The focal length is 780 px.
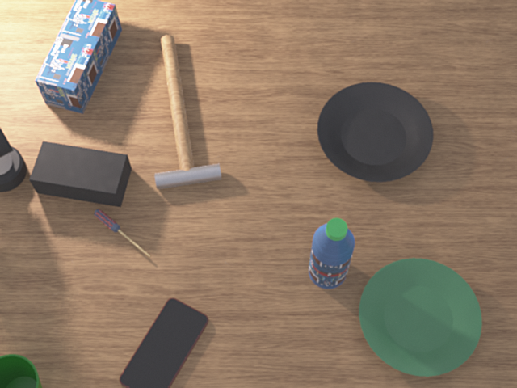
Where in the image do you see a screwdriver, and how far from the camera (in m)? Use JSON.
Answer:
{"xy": [115, 227], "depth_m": 1.274}

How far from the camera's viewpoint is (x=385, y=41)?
1.45m

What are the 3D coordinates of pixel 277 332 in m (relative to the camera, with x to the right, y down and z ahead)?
(0.030, 0.216, 1.210)

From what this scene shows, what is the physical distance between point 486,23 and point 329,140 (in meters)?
0.40

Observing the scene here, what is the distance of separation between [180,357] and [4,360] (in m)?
0.26

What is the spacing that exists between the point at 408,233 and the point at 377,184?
100 millimetres

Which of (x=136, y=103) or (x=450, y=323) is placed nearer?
(x=450, y=323)

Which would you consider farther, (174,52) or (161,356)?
(174,52)

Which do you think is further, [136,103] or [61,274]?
[136,103]

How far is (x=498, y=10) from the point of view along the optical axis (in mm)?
1484

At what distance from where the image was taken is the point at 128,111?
4.553 feet

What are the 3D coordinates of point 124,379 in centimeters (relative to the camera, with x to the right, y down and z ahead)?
(-20.1, 27.9, 117.1)

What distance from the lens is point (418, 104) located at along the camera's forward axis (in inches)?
53.71

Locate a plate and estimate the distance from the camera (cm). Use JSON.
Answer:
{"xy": [420, 317], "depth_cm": 121.6}

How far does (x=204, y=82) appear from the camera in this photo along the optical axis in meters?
1.41

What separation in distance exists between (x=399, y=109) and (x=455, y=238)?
25.3 centimetres

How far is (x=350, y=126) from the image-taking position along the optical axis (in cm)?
136.8

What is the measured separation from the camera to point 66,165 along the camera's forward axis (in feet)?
4.21

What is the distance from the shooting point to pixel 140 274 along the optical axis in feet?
4.11
